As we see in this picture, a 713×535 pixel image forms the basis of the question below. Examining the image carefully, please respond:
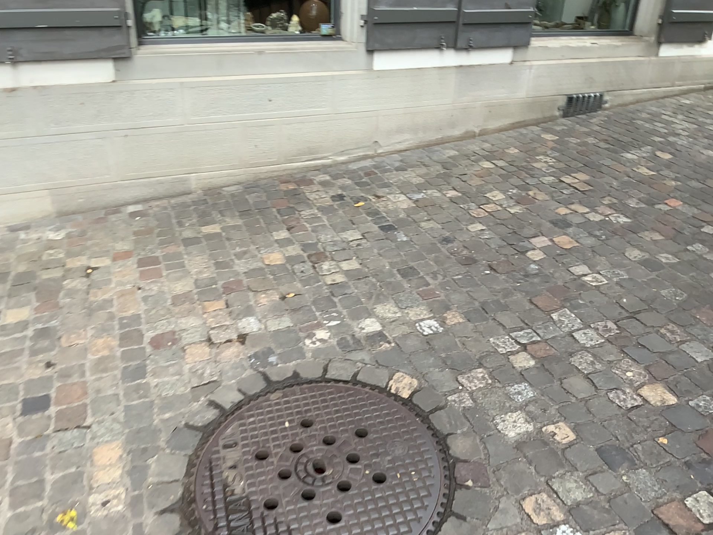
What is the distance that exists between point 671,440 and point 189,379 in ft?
5.01

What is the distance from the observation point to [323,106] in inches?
141

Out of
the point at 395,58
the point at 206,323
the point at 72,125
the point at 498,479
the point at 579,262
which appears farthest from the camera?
the point at 395,58

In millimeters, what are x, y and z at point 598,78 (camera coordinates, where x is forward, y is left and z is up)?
(4469, -1868, 1428)

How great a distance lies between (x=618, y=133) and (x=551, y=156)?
778mm

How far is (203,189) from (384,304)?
153cm

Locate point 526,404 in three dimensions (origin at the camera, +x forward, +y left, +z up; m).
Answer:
(1.90, -0.56, -0.44)

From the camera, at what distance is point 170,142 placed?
3.27 metres

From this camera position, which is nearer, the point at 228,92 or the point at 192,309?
the point at 192,309

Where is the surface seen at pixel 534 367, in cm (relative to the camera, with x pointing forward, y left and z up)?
(205, -64, -35)

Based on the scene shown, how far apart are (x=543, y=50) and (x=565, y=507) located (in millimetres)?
3418

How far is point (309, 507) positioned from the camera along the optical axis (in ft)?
5.16

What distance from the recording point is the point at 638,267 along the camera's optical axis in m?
2.63

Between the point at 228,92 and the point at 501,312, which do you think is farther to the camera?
the point at 228,92

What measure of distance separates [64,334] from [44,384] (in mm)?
283

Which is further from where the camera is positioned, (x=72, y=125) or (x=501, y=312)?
(x=72, y=125)

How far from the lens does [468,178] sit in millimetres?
3523

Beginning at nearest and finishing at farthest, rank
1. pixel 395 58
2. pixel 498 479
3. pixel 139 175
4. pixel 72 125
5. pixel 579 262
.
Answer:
pixel 498 479
pixel 579 262
pixel 72 125
pixel 139 175
pixel 395 58

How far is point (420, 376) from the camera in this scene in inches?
79.6

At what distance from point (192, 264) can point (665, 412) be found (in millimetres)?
1961

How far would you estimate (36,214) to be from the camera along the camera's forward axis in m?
3.08

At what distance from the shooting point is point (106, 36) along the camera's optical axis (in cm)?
287

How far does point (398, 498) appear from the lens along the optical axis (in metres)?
1.59
